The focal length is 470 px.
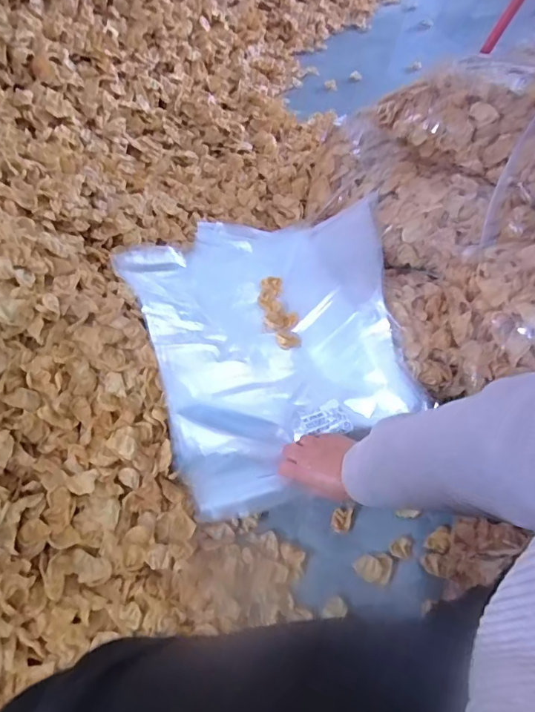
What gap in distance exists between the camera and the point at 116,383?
62.7 centimetres

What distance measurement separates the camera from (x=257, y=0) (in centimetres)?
134.7

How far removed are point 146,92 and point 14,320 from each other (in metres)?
0.662

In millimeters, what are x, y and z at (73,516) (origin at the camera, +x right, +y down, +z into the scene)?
(-238, 198, 564)

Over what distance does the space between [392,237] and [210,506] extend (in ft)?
1.583

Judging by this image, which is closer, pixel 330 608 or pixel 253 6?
pixel 330 608

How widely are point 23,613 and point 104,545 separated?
11.0 cm

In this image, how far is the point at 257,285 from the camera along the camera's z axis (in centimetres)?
80.7

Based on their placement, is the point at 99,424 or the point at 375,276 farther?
the point at 375,276

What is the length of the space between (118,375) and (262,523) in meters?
0.280

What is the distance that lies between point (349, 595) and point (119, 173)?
76.5 cm

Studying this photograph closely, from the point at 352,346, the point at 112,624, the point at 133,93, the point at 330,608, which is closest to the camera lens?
the point at 112,624

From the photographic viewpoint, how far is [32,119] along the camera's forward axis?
801mm

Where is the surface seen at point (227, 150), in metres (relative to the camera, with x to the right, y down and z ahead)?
(-0.089, -0.447, 1.035)

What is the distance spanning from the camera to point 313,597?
1.957ft

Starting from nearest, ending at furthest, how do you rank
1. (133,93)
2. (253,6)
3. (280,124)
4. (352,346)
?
1. (352,346)
2. (133,93)
3. (280,124)
4. (253,6)

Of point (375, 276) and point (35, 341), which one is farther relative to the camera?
point (375, 276)

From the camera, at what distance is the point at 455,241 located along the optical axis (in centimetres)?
70.9

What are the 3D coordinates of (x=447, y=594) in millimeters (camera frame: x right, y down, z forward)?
(219, 292, 585)

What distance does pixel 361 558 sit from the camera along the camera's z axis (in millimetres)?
630

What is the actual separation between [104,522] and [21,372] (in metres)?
0.216

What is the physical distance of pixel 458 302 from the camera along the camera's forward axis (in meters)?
0.651

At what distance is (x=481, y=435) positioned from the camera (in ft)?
1.081
